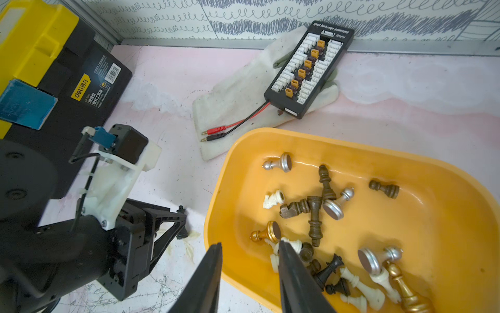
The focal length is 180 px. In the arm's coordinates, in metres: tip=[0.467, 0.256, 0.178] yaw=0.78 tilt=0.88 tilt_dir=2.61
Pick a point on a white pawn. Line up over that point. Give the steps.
White pawn: pixel (375, 297)
Spot straight below the gripper: (282, 238)
Error right in the image ≈ 0.091 m
Error up in the image ≈ -0.048 m
Image right, in the arm's axes = (cos(yaw), sin(yaw)) = (cos(0.78), sin(0.78)) = (0.711, 0.703)
Image up, in the arm's axes = (-sin(yaw), cos(yaw)) = (-0.703, 0.711)
Move = error right × image right + error up × image up = 0.091 × (0.711, 0.703) + (-0.048) × (-0.703, 0.711) = (0.098, 0.030) m
Target = tip + move = (0.467, 0.256) + (0.098, 0.030) = (0.565, 0.286) m
Distance to move = √(0.098² + 0.030²) = 0.102 m
Lined up to begin with (within 0.02 m)? 0.102 ≥ 0.02, so no
